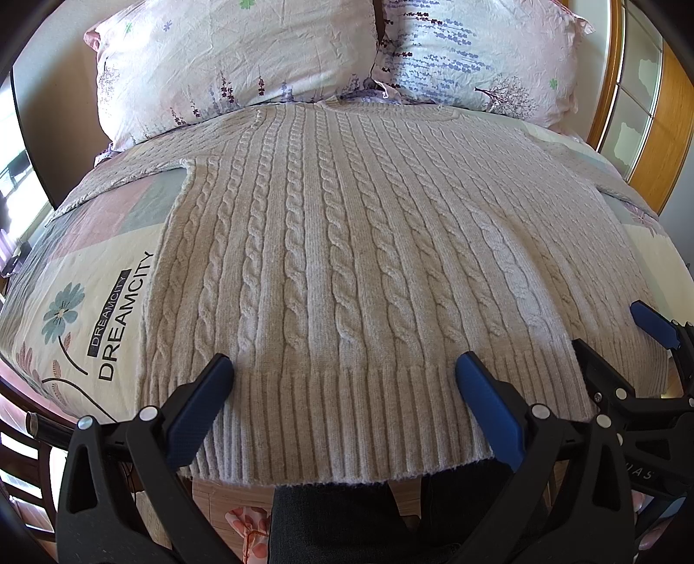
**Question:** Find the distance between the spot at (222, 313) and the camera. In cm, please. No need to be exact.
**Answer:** The spot at (222, 313) sits about 12 cm away.

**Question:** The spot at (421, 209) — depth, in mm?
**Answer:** Somewhere near 170 mm.

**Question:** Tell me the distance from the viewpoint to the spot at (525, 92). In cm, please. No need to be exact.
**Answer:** Roughly 30 cm from the viewpoint.

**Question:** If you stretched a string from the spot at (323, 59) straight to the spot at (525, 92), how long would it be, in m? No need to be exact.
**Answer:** Estimated: 0.36 m.

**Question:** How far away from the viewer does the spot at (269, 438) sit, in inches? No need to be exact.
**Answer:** Approximately 4 in.

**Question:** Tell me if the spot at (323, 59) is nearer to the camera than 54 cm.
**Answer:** yes

